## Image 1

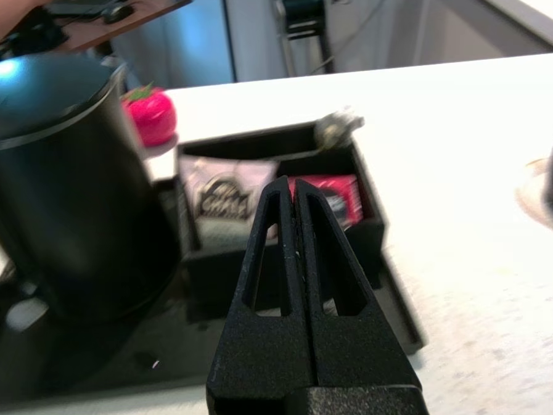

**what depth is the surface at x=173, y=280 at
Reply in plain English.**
The camera sees the surface at x=173, y=280 at a depth of 36.3 centimetres.

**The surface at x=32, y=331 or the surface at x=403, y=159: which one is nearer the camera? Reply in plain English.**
Between the surface at x=32, y=331 and the surface at x=403, y=159, the one that comes first in depth is the surface at x=32, y=331.

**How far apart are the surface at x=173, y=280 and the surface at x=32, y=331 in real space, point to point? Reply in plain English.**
As the crow flies, the surface at x=173, y=280 to the surface at x=32, y=331 is 12.6 centimetres.

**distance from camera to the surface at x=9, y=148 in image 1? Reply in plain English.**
The camera is separated from the surface at x=9, y=148 in image 1 by 23.0 centimetres.

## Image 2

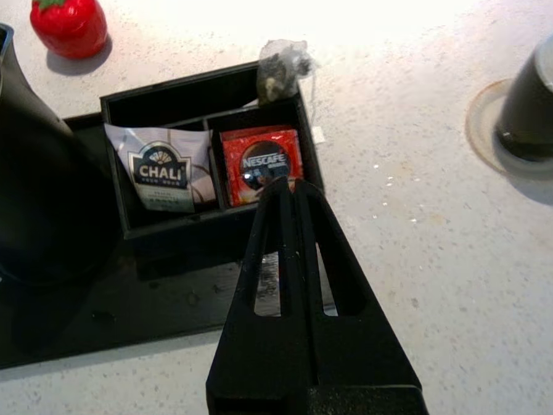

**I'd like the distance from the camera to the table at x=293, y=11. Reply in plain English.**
Relative to the camera, the table at x=293, y=11 sits at a depth of 46.3 centimetres.

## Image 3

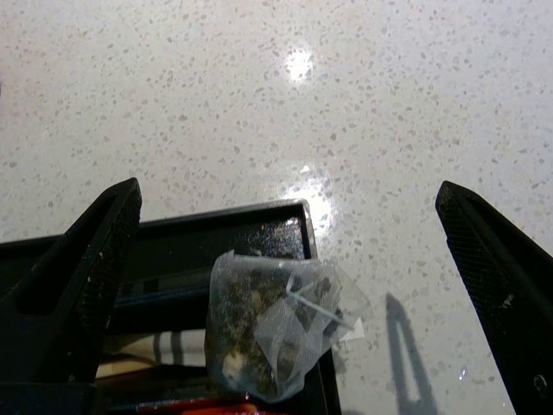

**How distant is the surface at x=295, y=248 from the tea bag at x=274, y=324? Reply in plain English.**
The tea bag at x=274, y=324 and the surface at x=295, y=248 are 10.0 centimetres apart.

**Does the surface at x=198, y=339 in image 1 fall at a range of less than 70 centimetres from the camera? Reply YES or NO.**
YES

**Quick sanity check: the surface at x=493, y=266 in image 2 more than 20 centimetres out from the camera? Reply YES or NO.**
YES

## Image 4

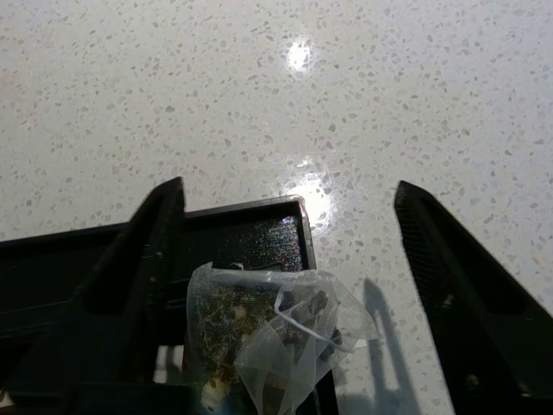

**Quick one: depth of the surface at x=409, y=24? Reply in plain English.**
The depth at the surface at x=409, y=24 is 22.1 centimetres.

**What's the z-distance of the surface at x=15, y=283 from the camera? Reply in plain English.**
From the viewpoint of this photo, the surface at x=15, y=283 is 20.3 centimetres away.

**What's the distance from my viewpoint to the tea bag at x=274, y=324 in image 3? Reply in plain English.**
The tea bag at x=274, y=324 in image 3 appears at a camera distance of 11.5 centimetres.

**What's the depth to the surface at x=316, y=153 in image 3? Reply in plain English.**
The distance from the camera to the surface at x=316, y=153 in image 3 is 23.2 centimetres.

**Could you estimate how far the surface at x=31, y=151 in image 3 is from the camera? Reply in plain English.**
The photo places the surface at x=31, y=151 in image 3 at a depth of 24.7 centimetres.

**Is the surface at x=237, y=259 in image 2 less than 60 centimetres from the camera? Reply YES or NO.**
YES

